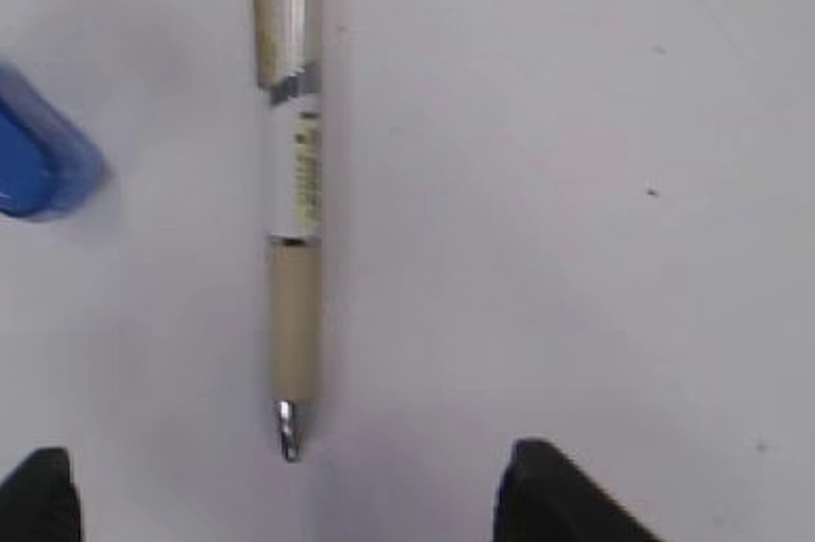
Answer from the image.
fingertips to the blue sharpener @ (7, 136): 5 cm to the left, 1 cm up, 11 cm forward.
the beige pen @ (288, 189) distance to camera: 24 cm.
